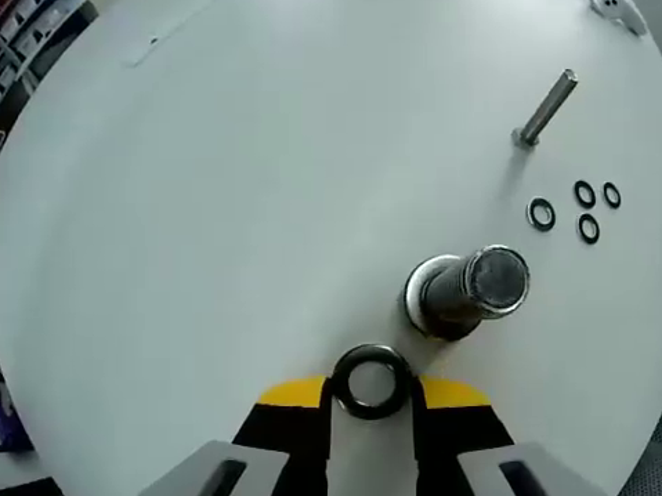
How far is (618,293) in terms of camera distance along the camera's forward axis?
0.110 metres

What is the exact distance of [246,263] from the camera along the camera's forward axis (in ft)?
0.475

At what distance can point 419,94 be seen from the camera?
0.158 metres

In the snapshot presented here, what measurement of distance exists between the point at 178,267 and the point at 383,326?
11.5 centimetres

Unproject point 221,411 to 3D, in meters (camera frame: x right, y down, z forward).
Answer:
(-0.059, 0.083, 0.128)

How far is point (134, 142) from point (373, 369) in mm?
232

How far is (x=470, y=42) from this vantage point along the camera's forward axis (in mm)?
168

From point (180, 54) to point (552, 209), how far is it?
0.327 meters

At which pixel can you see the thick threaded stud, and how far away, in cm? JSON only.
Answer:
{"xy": [467, 290], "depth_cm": 6.5}

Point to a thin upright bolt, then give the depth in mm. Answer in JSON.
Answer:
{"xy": [546, 107], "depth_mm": 107}

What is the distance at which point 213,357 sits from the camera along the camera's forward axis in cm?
13.5

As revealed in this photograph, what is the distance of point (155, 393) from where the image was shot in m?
0.135

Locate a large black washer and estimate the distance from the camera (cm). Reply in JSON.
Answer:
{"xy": [368, 380], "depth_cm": 12.3}

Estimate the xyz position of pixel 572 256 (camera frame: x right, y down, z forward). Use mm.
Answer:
(132, 4, 121)

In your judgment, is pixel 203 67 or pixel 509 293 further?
pixel 203 67

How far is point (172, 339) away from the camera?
5.54 inches

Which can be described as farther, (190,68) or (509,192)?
(190,68)

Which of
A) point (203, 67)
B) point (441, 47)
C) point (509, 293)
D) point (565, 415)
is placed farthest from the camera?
point (203, 67)

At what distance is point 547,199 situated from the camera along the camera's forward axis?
131 millimetres

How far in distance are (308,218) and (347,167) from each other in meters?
0.034
